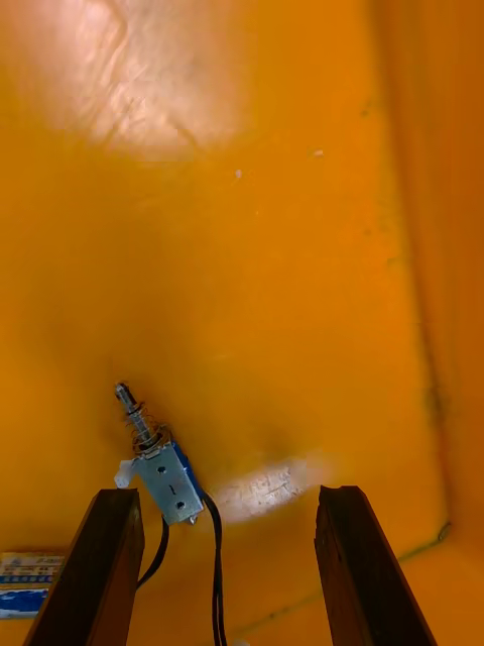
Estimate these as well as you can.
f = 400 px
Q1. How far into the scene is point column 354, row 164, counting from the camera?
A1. 5.2in

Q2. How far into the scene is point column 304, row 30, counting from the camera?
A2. 4.7in

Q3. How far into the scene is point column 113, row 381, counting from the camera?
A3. 5.3in

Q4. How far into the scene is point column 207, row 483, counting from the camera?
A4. 6.0in

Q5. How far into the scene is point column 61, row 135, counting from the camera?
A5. 4.4in

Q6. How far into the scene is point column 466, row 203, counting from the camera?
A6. 4.8in

